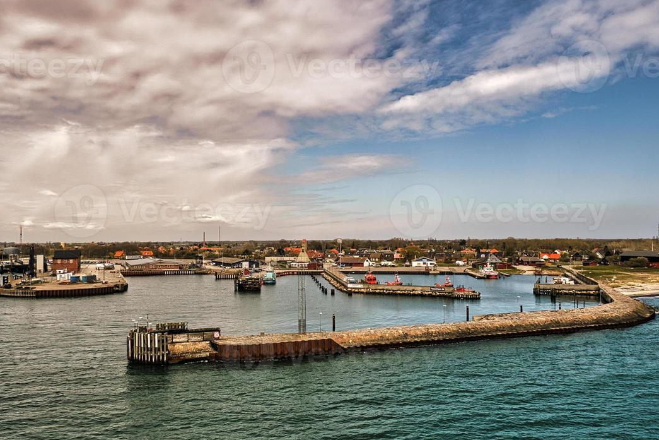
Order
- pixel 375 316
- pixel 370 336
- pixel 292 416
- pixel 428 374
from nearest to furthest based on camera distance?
pixel 292 416 → pixel 428 374 → pixel 370 336 → pixel 375 316

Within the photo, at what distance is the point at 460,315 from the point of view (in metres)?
69.0

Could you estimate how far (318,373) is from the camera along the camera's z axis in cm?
3657

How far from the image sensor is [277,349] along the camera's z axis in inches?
1603

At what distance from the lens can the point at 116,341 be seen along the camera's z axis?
46.6 m

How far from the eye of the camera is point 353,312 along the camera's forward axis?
73.4m

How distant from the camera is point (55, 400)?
28365 millimetres

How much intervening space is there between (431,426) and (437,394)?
5.96m

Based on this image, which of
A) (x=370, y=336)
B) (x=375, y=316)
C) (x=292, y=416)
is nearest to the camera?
(x=292, y=416)

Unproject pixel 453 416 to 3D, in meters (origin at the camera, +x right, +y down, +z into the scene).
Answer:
(6.85, 11.08, 27.46)

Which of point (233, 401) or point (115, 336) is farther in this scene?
point (115, 336)

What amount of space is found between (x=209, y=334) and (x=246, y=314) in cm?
2615

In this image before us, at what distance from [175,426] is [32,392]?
12142mm

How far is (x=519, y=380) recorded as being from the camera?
1388 inches

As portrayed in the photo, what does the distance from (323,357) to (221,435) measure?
1873cm

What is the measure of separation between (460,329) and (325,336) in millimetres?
15945

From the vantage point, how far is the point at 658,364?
132 ft

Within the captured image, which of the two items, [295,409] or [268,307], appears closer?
[295,409]

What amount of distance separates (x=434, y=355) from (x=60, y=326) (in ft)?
144

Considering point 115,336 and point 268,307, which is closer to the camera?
point 115,336

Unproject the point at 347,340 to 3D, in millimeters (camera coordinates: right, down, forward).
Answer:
(1543, 11381, 45148)

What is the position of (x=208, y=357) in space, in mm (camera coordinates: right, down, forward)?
(-10130, 11533, 39222)

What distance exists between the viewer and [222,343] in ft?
131
